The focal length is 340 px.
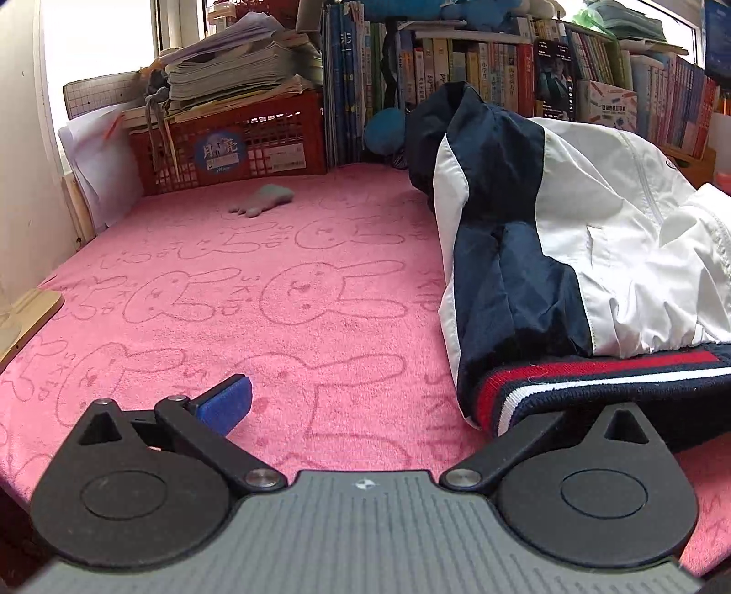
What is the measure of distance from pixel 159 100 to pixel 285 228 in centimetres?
38.6

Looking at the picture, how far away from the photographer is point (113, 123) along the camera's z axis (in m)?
0.427

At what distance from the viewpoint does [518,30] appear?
42.8 centimetres

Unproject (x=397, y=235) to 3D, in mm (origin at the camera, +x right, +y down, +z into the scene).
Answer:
(30, -54, 304)

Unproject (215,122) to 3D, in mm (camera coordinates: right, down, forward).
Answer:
(-249, -290, 482)

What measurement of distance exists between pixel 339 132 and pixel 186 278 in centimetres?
36.1

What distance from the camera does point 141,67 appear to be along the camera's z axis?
480 mm

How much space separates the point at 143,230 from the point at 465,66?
572mm

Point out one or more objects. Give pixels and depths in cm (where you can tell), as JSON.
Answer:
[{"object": "pink rabbit-print blanket", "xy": [297, 297], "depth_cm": 23.4}, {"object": "striped ribbed hem", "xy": [570, 384]}, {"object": "jacket", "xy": [594, 255]}]

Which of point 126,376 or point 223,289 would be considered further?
point 223,289

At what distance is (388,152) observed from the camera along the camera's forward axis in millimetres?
501

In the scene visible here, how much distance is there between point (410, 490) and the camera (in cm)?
5.6

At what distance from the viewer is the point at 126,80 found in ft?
1.459

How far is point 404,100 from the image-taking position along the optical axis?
49.3 centimetres

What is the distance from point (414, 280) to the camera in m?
0.242

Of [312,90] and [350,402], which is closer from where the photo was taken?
[350,402]

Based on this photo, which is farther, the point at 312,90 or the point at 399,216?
the point at 312,90

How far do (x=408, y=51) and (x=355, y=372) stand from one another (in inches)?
20.71
